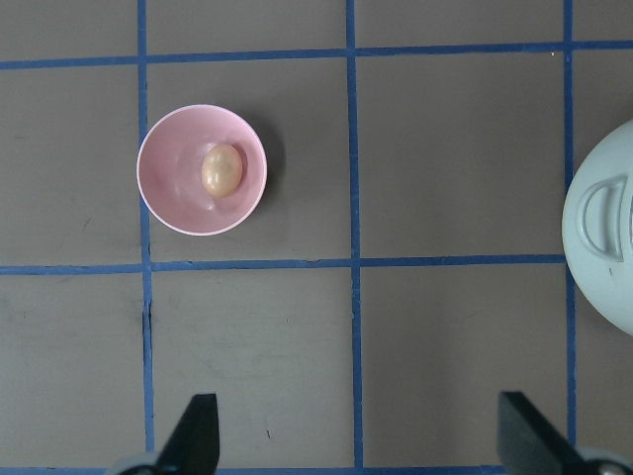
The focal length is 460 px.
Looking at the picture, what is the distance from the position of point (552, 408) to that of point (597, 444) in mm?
66

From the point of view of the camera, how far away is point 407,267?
517 mm

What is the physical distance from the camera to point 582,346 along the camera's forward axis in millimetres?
511

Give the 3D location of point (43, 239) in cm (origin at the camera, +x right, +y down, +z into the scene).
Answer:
(-32.3, 0.4, 53.1)

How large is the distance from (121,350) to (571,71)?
23.68 inches

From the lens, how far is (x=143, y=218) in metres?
0.527

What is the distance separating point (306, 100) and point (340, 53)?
0.065 metres

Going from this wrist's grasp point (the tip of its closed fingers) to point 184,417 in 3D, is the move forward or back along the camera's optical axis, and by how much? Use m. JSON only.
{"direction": "back", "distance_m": 0.032}

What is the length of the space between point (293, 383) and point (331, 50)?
1.249ft

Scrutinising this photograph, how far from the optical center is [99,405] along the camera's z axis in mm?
530

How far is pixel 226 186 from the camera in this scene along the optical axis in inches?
19.26

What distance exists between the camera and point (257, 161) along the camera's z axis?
1.608 ft

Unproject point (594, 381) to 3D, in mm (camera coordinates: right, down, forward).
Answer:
(307, 162, 510)

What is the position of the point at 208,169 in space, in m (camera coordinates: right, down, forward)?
(-0.121, -0.072, 0.492)

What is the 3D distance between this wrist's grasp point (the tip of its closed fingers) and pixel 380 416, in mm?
391

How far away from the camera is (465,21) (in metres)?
0.513

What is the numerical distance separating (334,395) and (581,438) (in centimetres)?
28.1

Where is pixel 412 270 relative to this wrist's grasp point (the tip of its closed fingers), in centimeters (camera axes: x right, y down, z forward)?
(9.2, -2.0, 35.7)

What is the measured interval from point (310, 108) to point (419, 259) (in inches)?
8.35

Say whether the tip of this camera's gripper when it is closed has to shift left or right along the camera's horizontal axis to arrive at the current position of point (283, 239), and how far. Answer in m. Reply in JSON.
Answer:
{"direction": "left", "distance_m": 0.055}

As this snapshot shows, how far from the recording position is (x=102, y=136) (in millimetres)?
528

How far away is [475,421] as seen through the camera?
1.690ft
